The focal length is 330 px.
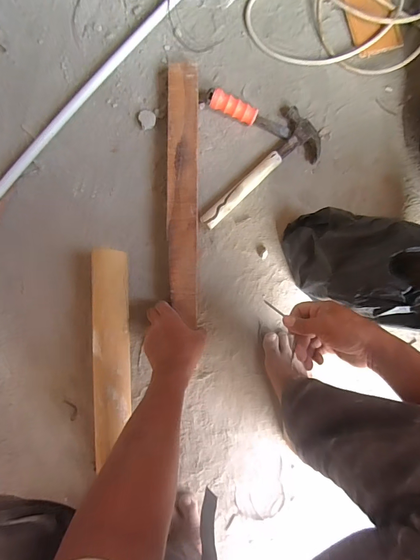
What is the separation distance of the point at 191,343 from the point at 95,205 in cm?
31.0

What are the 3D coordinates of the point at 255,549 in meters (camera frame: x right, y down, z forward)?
(0.085, 0.499, 0.619)

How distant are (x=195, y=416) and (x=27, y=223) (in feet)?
1.53

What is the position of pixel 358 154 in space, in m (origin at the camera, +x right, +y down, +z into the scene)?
(0.294, -0.248, 0.663)

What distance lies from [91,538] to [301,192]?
607mm

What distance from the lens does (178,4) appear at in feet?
1.94

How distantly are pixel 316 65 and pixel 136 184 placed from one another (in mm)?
414

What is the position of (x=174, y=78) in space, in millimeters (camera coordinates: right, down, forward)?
(-63, -354, 587)

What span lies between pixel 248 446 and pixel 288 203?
472mm

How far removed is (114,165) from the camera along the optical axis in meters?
0.62

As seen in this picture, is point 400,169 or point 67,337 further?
point 400,169

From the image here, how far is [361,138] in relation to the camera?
2.164ft

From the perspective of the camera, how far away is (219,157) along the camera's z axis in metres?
0.63

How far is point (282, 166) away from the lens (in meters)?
0.65

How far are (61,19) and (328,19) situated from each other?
488 mm

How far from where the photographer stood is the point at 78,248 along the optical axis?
60.7 cm

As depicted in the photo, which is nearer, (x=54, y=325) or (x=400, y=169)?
(x=54, y=325)

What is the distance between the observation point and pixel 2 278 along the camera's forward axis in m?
0.60

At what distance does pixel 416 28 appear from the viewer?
0.65 meters

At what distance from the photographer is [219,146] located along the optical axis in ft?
2.07
